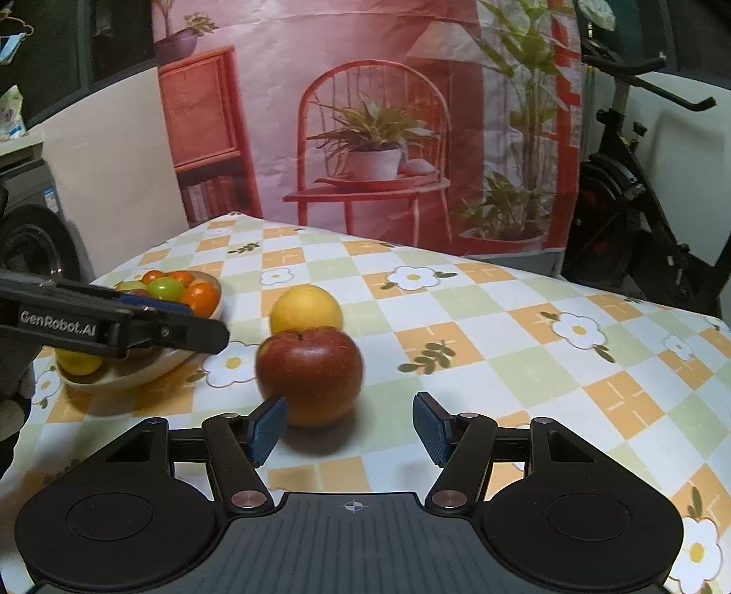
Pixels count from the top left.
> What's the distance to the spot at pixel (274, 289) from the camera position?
It's about 36.3 centimetres away.
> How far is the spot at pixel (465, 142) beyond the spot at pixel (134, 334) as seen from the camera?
Something like 69.9 centimetres.
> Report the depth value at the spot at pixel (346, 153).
80.1 centimetres from the camera.
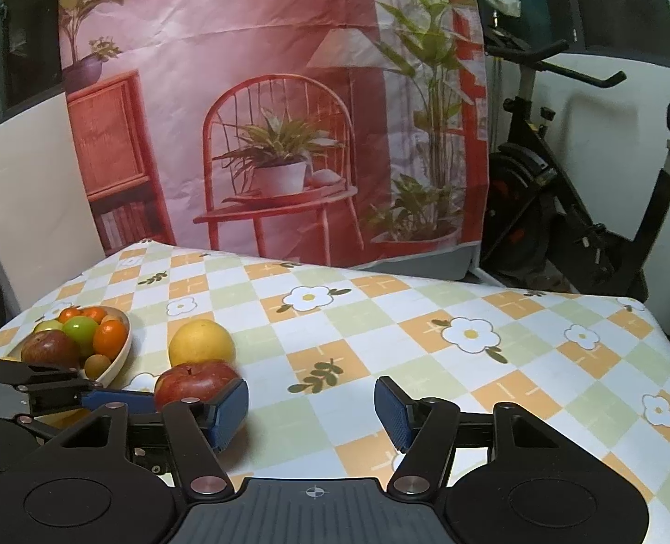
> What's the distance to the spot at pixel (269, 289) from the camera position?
It's about 40.7 centimetres away.
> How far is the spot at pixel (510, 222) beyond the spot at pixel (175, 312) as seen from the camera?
Something like 75.9 centimetres.
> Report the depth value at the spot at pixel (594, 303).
32.7 centimetres from the camera.
